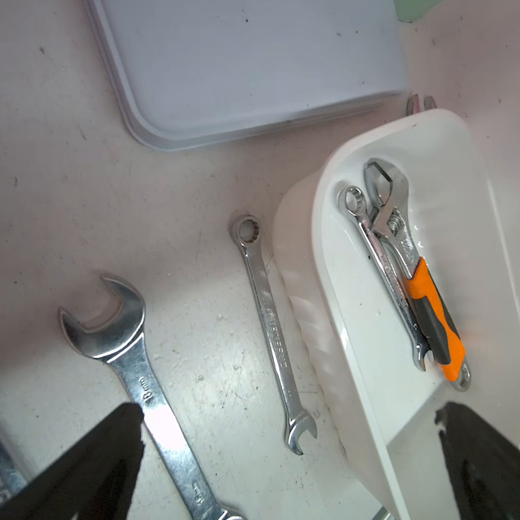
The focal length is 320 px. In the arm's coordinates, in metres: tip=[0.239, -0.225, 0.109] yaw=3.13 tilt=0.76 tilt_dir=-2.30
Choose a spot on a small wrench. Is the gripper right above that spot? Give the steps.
Small wrench: at (248, 240)
Going straight down, the gripper lands at: (198, 353)
Error right in the picture ≈ 0.028 m
Error up in the picture ≈ 0.061 m
Picture right, in the arm's axes = (cos(yaw), sin(yaw)) = (cos(3.13), sin(3.13)) = (-1.000, 0.012)
Picture up, in the arm's axes = (-sin(yaw), cos(yaw)) = (-0.012, -1.000)
Move = error right × picture right + error up × picture up = 0.028 × (-1.000, 0.012) + 0.061 × (-0.012, -1.000) = (-0.029, -0.061) m
Goal = tip + move = (0.239, -0.225) + (-0.029, -0.061) = (0.210, -0.286) m
Distance to move = √((-0.029)² + (-0.061)²) = 0.068 m
Lined up (within 0.02 m)? 0.068 ≥ 0.02, so no
